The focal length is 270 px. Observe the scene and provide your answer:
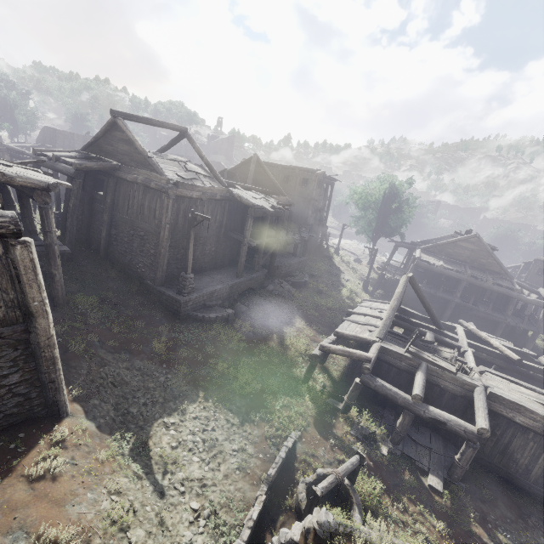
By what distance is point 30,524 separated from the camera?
16.9 ft

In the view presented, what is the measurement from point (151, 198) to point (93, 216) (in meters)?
5.76

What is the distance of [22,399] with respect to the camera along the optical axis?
673 cm

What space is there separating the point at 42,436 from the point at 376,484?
396 inches

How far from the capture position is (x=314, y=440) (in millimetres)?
11023

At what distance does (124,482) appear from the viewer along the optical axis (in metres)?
7.27

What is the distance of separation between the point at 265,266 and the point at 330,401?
503 inches

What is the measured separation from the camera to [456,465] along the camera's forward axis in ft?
35.1

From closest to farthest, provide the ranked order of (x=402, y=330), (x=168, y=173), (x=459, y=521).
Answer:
(x=459, y=521) → (x=168, y=173) → (x=402, y=330)

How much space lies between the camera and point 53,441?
682cm

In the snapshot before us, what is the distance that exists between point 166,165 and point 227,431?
546 inches

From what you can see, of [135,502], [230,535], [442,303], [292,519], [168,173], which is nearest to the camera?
[135,502]

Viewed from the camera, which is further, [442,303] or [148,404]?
[442,303]

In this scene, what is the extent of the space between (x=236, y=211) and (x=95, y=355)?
44.0ft

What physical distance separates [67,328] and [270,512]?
9539 mm

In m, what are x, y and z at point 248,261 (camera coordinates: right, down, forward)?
(-2.03, -0.92, 23.64)

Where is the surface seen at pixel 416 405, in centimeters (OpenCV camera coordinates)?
(596, 554, 1126)

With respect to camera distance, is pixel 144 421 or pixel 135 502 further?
pixel 144 421

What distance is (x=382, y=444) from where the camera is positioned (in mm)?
11648

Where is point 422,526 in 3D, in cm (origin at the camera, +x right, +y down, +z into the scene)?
(492, 835, 892)

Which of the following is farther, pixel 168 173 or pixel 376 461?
pixel 168 173

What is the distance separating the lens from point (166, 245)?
15.3 meters

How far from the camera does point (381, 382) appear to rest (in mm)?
12047
